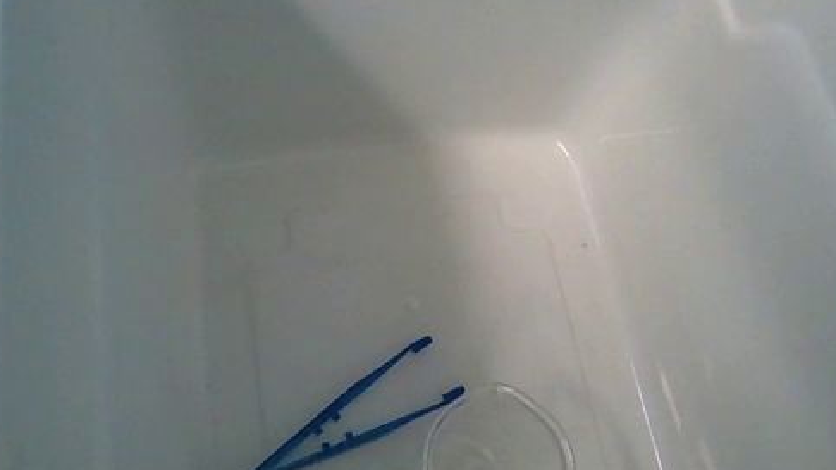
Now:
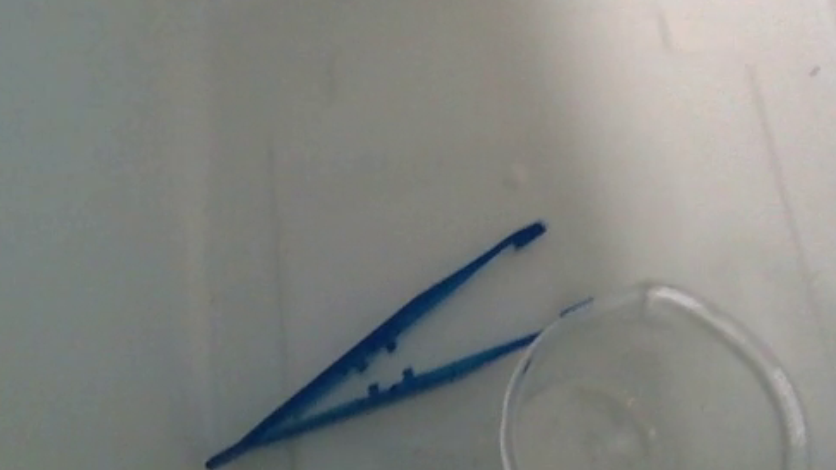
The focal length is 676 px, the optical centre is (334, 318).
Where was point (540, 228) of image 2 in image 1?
[429, 340]
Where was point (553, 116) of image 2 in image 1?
[434, 267]
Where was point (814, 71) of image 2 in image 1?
[585, 246]
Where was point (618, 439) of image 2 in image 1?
out of view
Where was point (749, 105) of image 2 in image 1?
[549, 266]
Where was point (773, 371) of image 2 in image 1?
[563, 430]
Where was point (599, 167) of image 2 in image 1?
[463, 302]
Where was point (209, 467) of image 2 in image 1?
out of view
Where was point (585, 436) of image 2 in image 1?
out of view
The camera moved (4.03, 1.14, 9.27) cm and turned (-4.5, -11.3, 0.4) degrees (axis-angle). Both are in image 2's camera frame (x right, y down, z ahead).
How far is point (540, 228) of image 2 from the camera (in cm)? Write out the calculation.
In image 1: (429, 340)
Lens distortion: small
Without the rotation = (429, 340) rotated by (4.5, 11.3, -0.4) degrees = (571, 285)
Disparity in y = 285 − 228 = 57 px
Pixels from centre = 285 − 318 = -33 px
Depth = (focal length × move down − pixels from centre × move ahead) ÷ disparity = (676 × 1.14 − (-33) × 9.27) ÷ 57 = (770.64 − (-305.91)) ÷ 57 = 1076.55 ÷ 57 = 18.9 cm
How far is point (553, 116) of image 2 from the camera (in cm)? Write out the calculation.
In image 1: (434, 267)
Lens distortion: small
Without the rotation = (434, 267) rotated by (4.5, 11.3, -0.4) degrees = (577, 208)
Disparity in y = 208 − 116 = 92 px
Pixels from centre = 208 − 318 = -110 px
Depth = (focal length × move down − pixels from centre × move ahead) ÷ disparity = (676 × 1.14 − (-110) × 9.27) ÷ 92 = (770.64 − (-1019.7)) ÷ 92 = 1790.34 ÷ 92 = 19.5 cm
